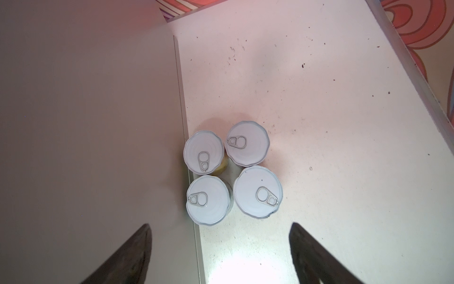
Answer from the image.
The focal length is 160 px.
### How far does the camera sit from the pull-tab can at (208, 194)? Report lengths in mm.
262 millimetres

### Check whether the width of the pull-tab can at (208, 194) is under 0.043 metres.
nope

